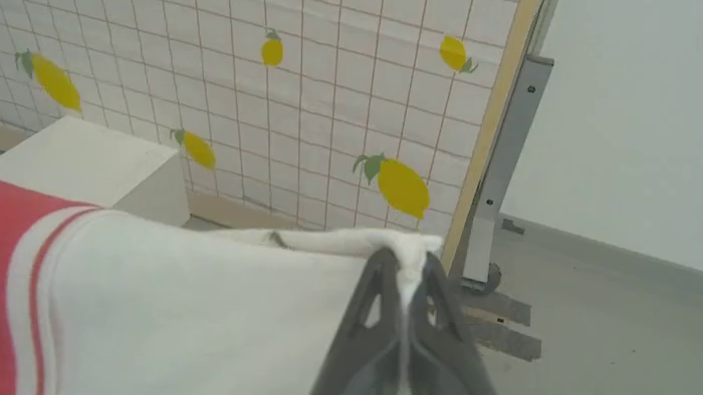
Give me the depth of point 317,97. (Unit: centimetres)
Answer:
68.1 centimetres
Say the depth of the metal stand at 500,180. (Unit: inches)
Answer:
31.0 inches
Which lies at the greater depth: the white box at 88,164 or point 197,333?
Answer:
The white box at 88,164
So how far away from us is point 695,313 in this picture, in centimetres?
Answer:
83.8 centimetres
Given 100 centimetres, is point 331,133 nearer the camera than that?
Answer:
Yes
